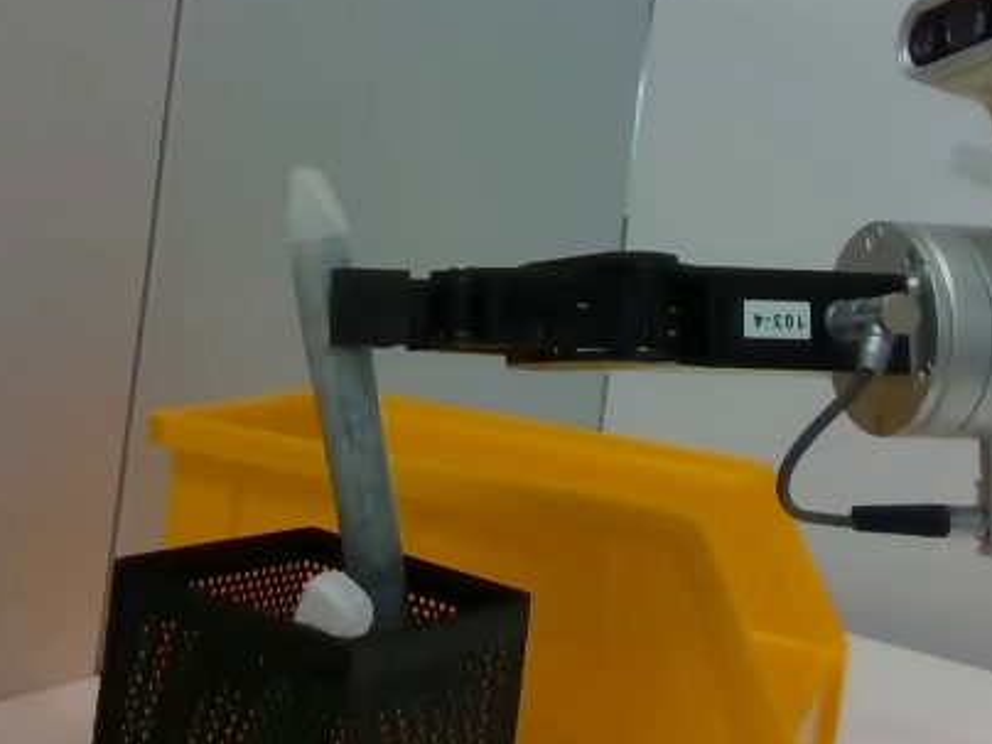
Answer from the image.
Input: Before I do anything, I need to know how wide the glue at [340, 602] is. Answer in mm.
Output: I'd put it at 15 millimetres.
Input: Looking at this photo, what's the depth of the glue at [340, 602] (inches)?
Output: It's about 12 inches away.
